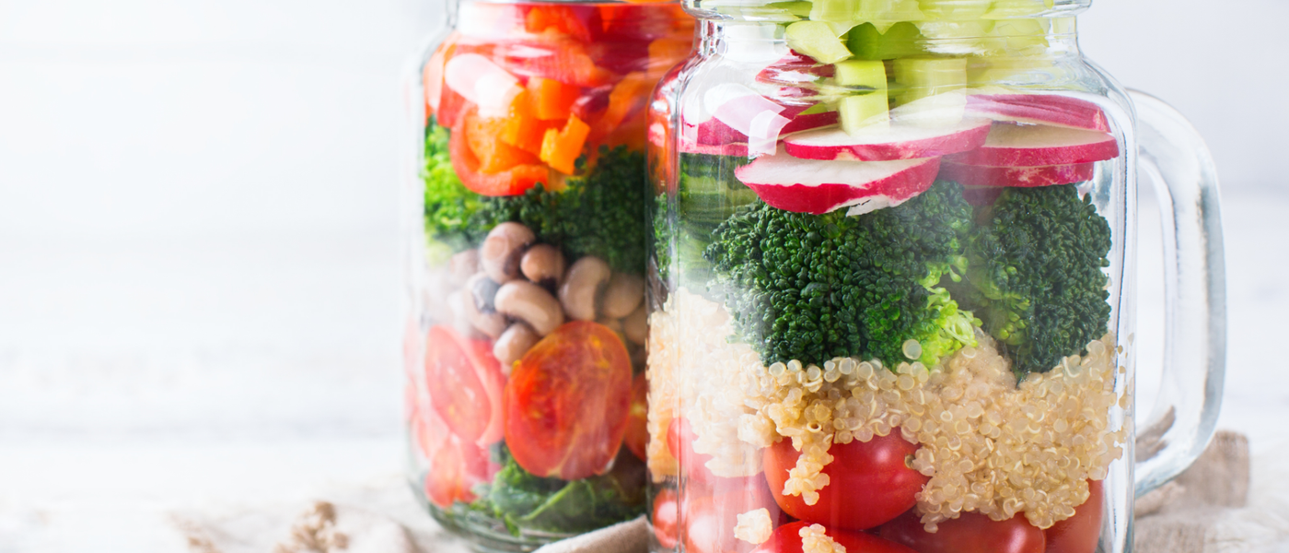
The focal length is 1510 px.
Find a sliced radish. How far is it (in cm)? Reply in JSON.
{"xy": [835, 182], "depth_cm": 24.0}
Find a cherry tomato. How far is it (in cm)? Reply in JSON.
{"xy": [853, 482], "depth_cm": 24.8}
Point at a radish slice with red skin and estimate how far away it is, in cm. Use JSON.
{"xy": [887, 142], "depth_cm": 23.9}
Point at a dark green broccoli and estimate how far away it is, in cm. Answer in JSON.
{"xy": [847, 280], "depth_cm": 24.5}
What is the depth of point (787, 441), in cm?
25.4
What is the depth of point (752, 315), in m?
0.256
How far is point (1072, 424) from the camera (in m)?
0.256
